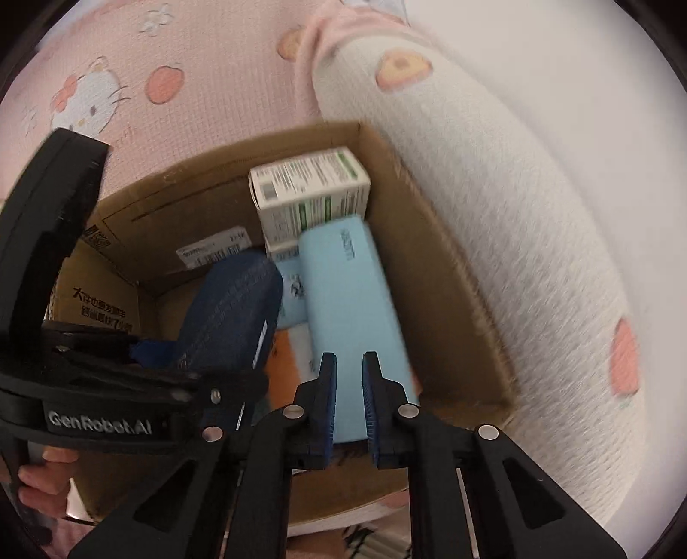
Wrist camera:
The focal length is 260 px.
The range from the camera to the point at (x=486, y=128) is thirteen centimetres.
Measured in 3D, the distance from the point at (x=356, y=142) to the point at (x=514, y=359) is twenty centimetres.
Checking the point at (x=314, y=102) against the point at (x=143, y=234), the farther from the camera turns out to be the point at (x=314, y=102).
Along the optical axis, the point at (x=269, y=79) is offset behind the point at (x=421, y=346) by ten centimetres.
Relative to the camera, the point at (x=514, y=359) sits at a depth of twelve centimetres.
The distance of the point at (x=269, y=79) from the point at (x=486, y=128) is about thirty-five centimetres.
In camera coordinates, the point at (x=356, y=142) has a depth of twenty centimetres.
